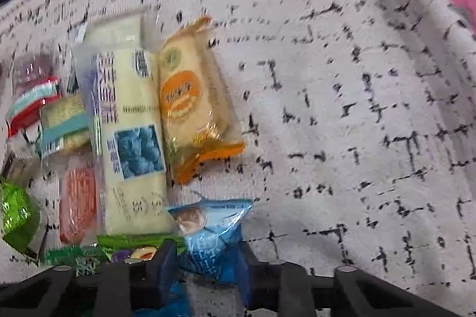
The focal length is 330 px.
If the orange-ended biscuit packet near (199,120) and the green snack packet near (25,223) were packed into a tray keeping their left-to-right order from the photo, which end would the green snack packet near (25,223) go in, left or right?
Answer: Left
Dragging a cursor across the photo from the left edge to the right edge, which would it pass first, the orange-ended biscuit packet near (199,120) or the green snack packet near (25,223)?
Answer: The green snack packet
